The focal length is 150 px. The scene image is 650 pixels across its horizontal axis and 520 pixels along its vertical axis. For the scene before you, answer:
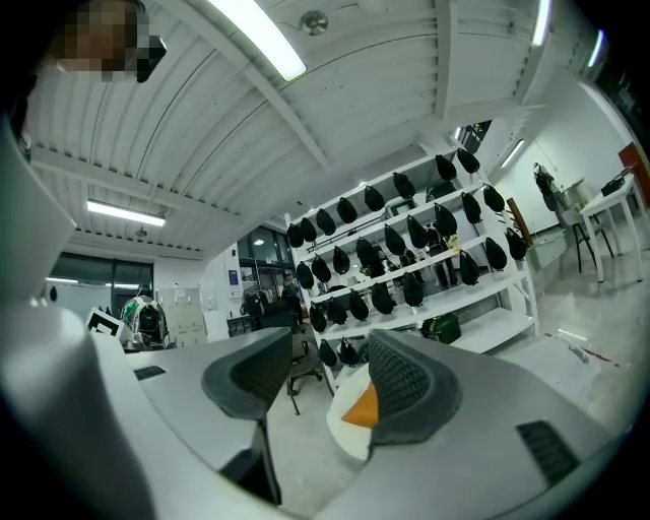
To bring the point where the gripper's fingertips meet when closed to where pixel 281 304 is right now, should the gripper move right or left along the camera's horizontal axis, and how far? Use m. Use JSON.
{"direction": "left", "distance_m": 0.652}

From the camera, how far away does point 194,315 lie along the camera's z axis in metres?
2.445

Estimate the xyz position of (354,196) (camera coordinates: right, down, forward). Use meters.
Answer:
(0.271, -0.553, 1.395)

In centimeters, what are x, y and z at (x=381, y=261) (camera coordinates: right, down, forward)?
(45.0, 5.6, 121.5)

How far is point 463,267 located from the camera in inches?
35.37

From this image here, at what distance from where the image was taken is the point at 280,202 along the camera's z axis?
2.456 metres

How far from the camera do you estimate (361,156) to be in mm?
2030

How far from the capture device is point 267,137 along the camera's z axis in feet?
4.926

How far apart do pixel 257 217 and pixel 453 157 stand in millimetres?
2887

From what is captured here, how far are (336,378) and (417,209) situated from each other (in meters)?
1.698

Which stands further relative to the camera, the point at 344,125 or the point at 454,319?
the point at 344,125

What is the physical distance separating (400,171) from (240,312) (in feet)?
15.068

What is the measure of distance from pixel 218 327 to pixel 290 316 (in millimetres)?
2126

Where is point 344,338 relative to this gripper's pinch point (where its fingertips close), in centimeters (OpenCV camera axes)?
(16.3, 66.2, 110.0)

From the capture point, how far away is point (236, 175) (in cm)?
185.4

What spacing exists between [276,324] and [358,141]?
2.832 meters

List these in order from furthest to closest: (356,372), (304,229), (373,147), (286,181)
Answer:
1. (286,181)
2. (373,147)
3. (304,229)
4. (356,372)

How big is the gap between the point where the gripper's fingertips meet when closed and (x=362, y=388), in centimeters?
121.2

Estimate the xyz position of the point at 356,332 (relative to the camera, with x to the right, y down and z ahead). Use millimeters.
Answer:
(251, 642, 1172)

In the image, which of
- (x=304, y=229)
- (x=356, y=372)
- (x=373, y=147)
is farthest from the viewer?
(x=373, y=147)

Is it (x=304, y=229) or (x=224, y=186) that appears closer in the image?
(x=304, y=229)

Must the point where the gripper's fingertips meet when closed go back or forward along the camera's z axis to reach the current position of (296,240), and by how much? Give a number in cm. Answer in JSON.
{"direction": "forward", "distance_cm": 140.0}

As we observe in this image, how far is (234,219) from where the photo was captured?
2.627 meters

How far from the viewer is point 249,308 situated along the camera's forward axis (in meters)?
3.753

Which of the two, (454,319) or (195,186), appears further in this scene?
(195,186)

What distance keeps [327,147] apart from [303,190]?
75.8cm

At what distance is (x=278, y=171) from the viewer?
203.8cm
